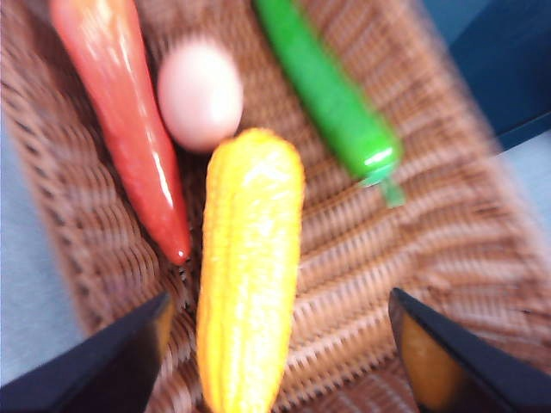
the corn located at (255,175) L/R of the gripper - Left
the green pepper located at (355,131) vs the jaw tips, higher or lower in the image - Higher
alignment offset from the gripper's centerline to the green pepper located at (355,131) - Right by 37 mm, then up by 37 mm
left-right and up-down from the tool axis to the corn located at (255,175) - Left by 13 mm, then up by 23 mm
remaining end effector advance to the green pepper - 98 mm
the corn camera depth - 174 mm
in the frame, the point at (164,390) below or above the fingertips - Below
